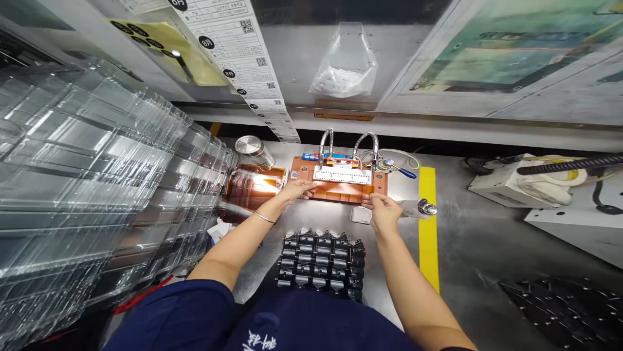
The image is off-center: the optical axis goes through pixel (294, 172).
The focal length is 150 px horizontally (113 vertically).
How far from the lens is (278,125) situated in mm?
491

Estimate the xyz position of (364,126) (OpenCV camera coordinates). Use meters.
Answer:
(0.209, -0.183, 0.458)

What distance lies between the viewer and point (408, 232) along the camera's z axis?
49.1 centimetres

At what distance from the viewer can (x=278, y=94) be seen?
0.319 metres

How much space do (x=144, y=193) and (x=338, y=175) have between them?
43.8cm

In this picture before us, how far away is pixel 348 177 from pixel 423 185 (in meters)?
0.304

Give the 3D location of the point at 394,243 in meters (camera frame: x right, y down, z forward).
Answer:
(0.212, 0.200, 0.326)

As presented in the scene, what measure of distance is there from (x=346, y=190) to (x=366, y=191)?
0.093m

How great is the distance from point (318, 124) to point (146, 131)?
15.62 inches

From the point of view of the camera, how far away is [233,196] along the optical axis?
1.798 ft

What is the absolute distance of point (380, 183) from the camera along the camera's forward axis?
1.525ft

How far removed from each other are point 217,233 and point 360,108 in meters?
0.600

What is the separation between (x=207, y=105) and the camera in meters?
0.435

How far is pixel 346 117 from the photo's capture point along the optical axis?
0.383 metres

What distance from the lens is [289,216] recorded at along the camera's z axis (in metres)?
0.668

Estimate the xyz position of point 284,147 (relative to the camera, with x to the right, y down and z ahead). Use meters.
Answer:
(-0.046, -0.138, 0.627)

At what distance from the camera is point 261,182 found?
581 millimetres

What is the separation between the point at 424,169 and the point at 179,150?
746 millimetres
